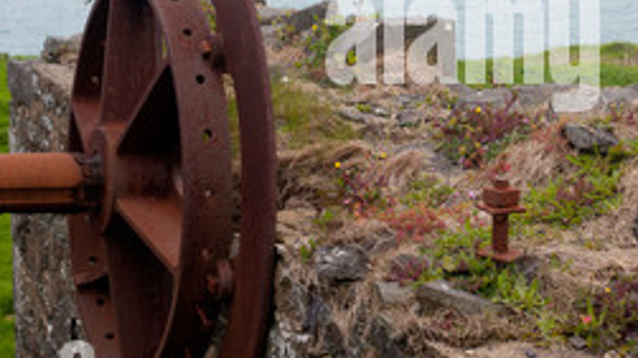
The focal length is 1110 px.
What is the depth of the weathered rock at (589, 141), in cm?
534.6
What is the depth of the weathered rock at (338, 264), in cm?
414.5
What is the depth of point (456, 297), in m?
3.855
